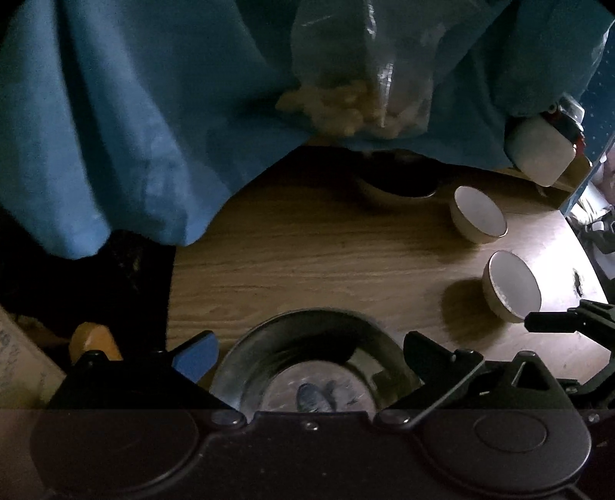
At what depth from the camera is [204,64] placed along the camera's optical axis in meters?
0.165

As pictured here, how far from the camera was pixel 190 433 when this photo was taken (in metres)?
0.049

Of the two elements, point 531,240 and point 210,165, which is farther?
point 531,240

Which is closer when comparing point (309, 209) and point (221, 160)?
point (221, 160)

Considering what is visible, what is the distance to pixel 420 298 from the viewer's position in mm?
286

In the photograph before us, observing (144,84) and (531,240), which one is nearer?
(144,84)

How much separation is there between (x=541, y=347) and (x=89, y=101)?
49.0cm

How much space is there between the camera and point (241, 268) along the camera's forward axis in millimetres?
278

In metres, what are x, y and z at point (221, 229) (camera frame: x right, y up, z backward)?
(-0.094, 0.037, -0.299)

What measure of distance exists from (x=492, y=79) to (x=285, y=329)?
1.232 ft

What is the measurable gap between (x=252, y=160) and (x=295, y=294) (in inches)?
5.56

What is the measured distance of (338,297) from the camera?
10.84 inches

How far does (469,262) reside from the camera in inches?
12.71

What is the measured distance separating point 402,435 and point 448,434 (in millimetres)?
11

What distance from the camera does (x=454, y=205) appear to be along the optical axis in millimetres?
330

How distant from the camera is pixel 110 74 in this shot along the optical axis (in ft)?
0.340

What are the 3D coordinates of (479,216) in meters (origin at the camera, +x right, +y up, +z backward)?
(0.224, 0.060, -0.323)

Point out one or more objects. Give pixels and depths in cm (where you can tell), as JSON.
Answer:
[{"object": "shiny steel bowl", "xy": [315, 369]}, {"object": "wooden table", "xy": [308, 250], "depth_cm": 30.0}, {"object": "white container", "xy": [538, 154], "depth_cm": 27.9}, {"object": "blue cloth", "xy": [135, 135]}]
